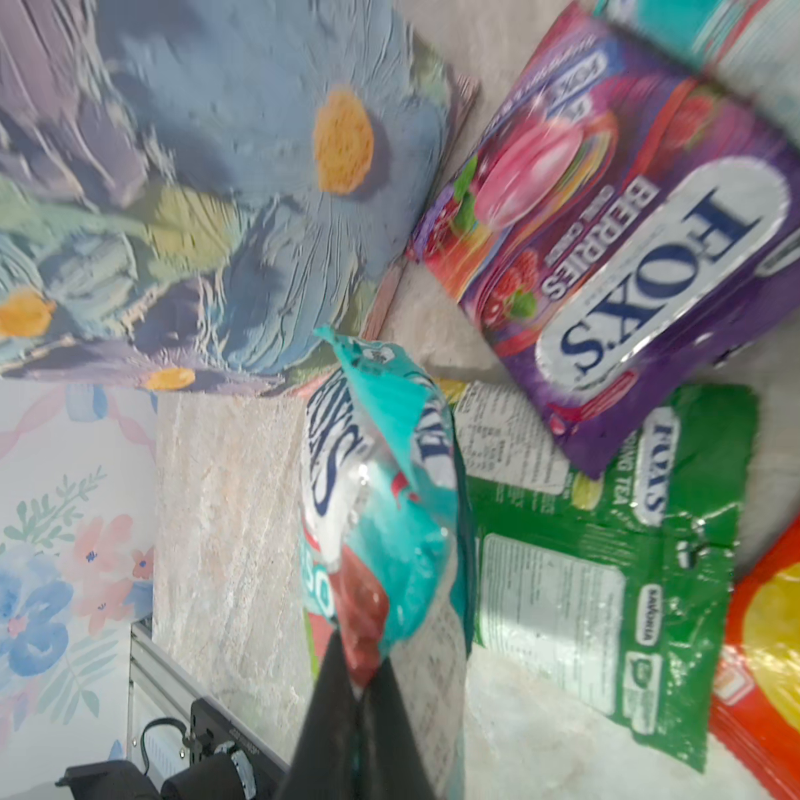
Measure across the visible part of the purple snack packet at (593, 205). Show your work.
Actual span: about 14.7 cm
Endpoints: (487, 131), (768, 328)
Span in pixels = sqrt((768 - 487)^2 + (328 - 131)^2) = 343 px
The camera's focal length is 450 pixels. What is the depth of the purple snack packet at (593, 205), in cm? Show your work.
Distance from the camera = focal length * actual span / span in pixels = 450 * 14.7 / 343 = 19.3 cm
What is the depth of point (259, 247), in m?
0.18
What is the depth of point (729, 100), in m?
0.17
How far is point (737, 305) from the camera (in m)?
0.16
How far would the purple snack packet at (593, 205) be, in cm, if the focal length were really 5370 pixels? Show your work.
Distance from the camera = focal length * actual span / span in pixels = 5370 * 14.7 / 343 = 230.1 cm
